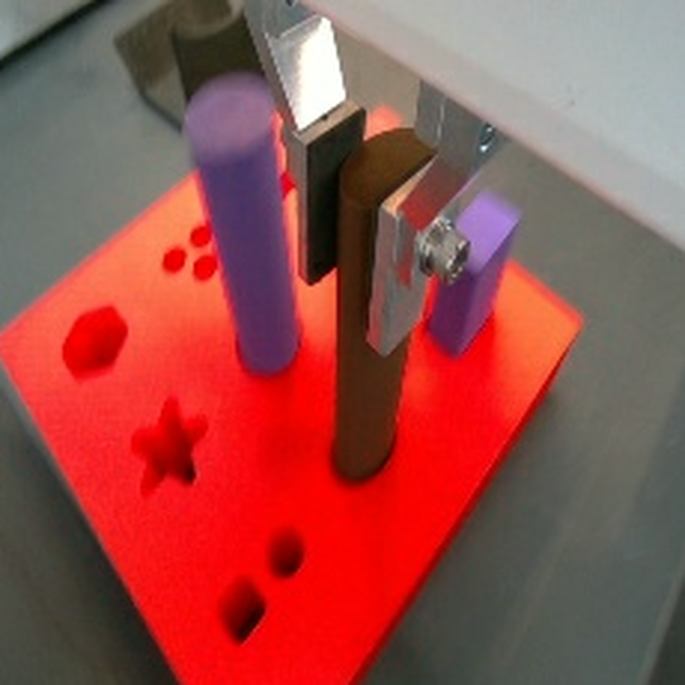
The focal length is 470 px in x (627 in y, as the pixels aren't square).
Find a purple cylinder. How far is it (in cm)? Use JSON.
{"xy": [248, 224], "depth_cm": 17.5}
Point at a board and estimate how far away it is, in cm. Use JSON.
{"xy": [403, 600], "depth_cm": 19.3}
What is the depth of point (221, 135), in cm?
15.8
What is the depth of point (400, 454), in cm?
21.9
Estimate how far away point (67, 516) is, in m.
0.247
